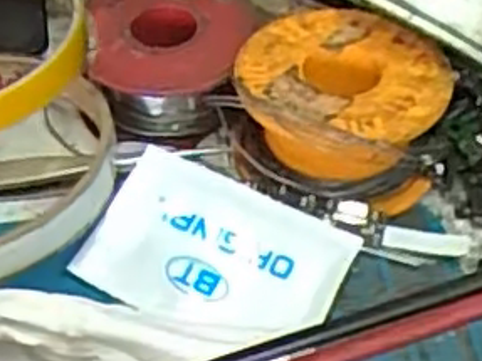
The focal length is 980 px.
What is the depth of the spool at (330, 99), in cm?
25.7
